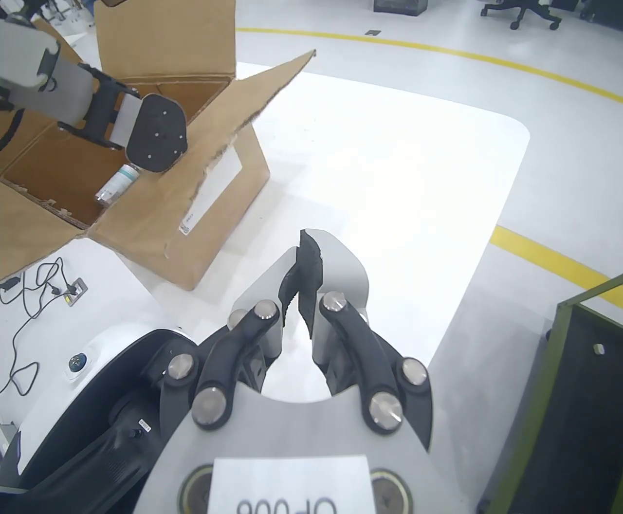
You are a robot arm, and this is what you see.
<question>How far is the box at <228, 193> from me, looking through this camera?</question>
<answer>33.8 centimetres.</answer>
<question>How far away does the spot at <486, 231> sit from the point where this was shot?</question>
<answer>29.4 centimetres.</answer>
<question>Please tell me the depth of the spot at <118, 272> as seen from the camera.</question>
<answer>107.8 centimetres.</answer>
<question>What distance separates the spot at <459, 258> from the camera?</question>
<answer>28.5 centimetres.</answer>
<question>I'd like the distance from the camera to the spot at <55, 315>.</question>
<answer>102.5 centimetres.</answer>
